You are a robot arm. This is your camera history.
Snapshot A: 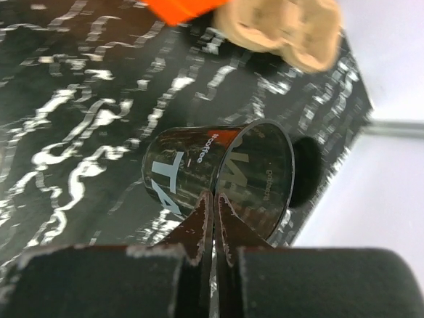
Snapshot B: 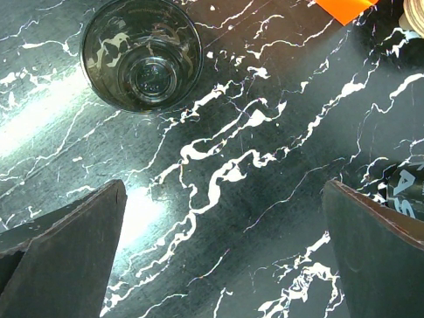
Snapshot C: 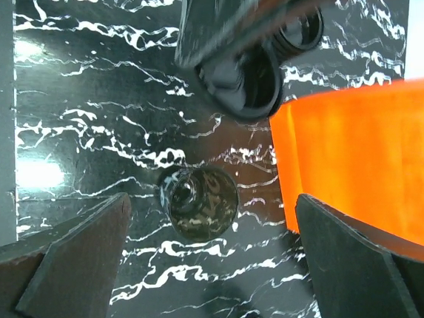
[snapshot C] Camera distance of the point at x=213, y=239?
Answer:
44.2 centimeters
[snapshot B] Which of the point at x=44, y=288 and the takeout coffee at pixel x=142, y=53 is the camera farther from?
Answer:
the takeout coffee at pixel x=142, y=53
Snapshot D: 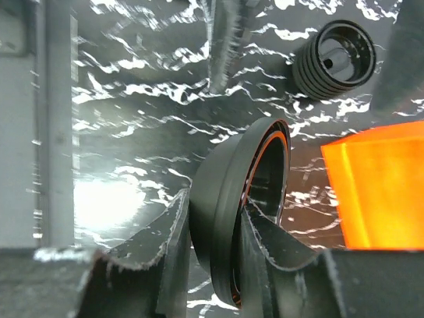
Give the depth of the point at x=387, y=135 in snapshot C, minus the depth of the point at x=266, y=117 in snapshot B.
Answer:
-5.9 centimeters
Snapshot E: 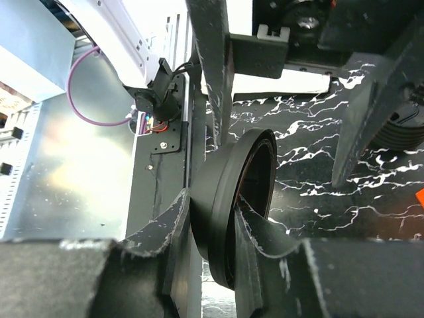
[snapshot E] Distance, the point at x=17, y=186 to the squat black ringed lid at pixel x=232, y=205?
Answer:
74.7 centimeters
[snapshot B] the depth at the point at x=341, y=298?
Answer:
36.2 centimeters
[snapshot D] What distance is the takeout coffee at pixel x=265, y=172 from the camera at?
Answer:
17.6 centimeters
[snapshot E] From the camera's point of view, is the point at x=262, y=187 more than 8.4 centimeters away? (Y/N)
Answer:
Y
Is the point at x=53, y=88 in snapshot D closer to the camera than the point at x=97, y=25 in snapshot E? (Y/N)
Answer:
N
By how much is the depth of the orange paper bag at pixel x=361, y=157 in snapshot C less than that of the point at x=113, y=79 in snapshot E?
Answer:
36.4 centimeters
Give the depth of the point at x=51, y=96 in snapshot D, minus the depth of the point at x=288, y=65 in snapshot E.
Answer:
17.6 centimeters
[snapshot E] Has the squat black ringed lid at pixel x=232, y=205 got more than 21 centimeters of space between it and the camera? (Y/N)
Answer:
N
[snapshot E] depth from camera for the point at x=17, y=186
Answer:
65.5 centimeters
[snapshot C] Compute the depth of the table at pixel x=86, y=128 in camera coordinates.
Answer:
35.7 centimeters
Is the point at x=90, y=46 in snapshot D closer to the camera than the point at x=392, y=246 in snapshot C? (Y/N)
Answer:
N
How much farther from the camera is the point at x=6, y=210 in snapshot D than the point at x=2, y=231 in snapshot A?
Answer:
7.5 centimeters
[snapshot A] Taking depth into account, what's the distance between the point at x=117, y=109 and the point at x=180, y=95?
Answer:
8.6 centimeters
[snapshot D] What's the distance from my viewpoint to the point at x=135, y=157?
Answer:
39.9 centimeters
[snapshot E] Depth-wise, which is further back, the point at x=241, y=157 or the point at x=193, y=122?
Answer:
the point at x=193, y=122
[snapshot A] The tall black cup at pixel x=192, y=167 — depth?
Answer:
16.7 centimeters
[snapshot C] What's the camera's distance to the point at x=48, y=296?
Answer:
7.6 centimeters
